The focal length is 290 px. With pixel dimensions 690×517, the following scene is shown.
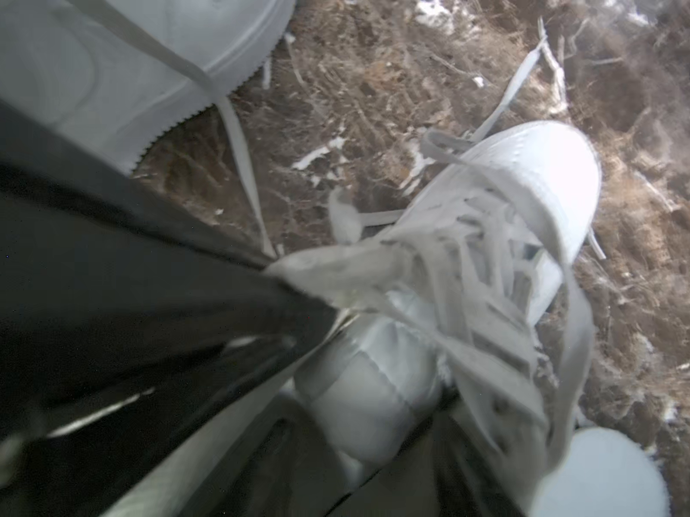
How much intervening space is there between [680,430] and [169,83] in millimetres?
379

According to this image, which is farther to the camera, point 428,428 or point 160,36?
point 160,36

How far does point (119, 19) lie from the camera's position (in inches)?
4.49

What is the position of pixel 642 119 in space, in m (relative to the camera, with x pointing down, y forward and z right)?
(-0.107, 0.228, 0.246)

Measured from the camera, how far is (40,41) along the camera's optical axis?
10.1cm

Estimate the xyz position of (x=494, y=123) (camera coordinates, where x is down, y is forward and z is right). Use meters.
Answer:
(-0.094, 0.213, 0.112)

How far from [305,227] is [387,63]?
0.129 metres

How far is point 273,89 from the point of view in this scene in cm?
20.0

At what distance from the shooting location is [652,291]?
203 millimetres

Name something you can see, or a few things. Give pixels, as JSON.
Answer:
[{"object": "tongue", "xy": [367, 372]}]

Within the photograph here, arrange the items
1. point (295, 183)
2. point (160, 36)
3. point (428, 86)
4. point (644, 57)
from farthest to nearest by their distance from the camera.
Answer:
point (644, 57) → point (428, 86) → point (295, 183) → point (160, 36)

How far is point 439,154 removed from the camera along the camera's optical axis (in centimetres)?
20.1

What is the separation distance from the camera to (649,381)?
191 millimetres

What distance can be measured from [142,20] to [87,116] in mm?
43

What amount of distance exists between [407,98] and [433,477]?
8.28 inches

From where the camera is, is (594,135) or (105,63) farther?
(594,135)

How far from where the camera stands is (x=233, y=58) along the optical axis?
174 millimetres

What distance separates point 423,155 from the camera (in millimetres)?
200
